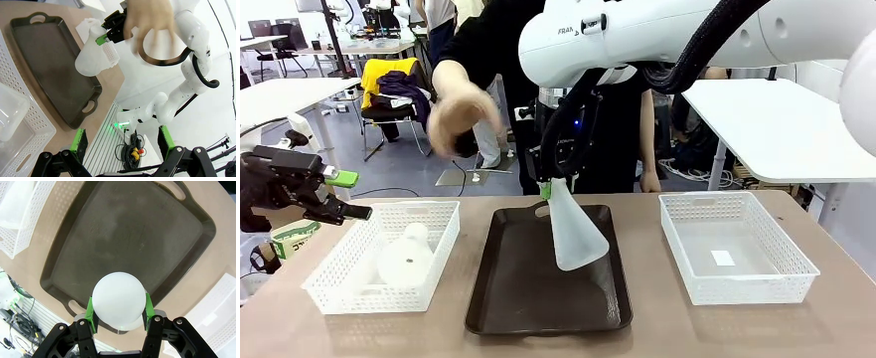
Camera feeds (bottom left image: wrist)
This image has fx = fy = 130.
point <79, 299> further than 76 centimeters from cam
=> Nope.
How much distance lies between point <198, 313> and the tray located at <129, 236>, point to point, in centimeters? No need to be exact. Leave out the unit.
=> 31
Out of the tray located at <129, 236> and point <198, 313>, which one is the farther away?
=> point <198, 313>
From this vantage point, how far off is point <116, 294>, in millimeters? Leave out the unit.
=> 122
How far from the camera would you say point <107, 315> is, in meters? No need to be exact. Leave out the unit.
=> 0.12
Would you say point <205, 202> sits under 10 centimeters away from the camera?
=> Nope.
